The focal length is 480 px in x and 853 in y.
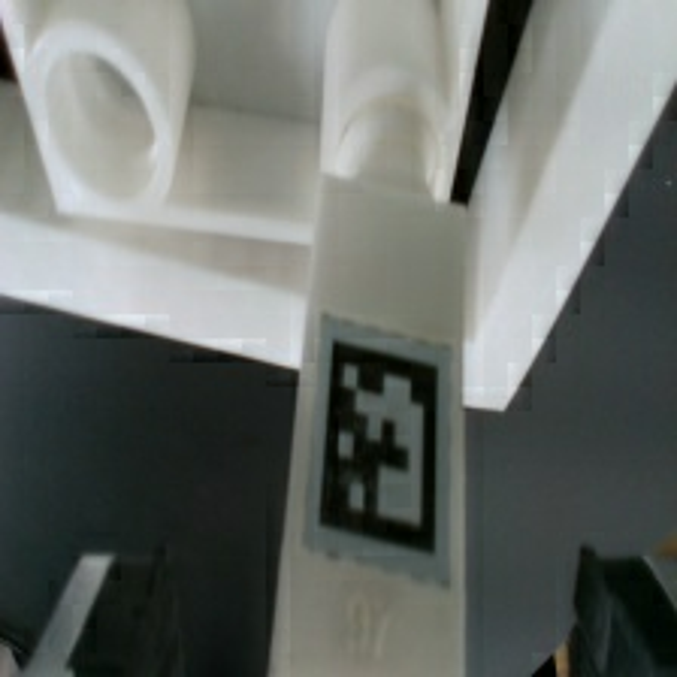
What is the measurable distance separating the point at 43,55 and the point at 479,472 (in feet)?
0.666

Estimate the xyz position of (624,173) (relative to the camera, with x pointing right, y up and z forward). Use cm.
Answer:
(6.9, 2.2, 11.8)

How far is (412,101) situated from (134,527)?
0.228 m

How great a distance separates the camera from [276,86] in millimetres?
140

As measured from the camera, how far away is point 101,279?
142 millimetres

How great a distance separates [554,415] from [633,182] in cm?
7.7

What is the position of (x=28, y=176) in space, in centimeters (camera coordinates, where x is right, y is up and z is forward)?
(-9.0, 2.5, 13.6)

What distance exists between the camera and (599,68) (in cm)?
10.6

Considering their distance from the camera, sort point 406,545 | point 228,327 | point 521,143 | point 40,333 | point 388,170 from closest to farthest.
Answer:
point 406,545 → point 388,170 → point 521,143 → point 228,327 → point 40,333

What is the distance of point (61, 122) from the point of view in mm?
121

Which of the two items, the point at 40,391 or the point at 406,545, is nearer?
the point at 406,545

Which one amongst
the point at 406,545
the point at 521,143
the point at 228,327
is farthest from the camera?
the point at 228,327

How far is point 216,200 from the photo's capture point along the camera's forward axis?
0.133 m

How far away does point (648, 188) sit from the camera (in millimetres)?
158

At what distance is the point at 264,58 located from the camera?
0.136 m

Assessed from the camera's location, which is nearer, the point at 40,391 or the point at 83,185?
the point at 83,185

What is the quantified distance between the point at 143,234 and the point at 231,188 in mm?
27

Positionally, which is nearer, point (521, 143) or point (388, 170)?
point (388, 170)

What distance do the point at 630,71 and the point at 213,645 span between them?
33.7cm

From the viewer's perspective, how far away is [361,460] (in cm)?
8.7

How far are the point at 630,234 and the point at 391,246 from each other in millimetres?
114

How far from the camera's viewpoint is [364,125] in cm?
11.2

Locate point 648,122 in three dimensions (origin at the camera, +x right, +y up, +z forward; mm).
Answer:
(71, 28, 112)
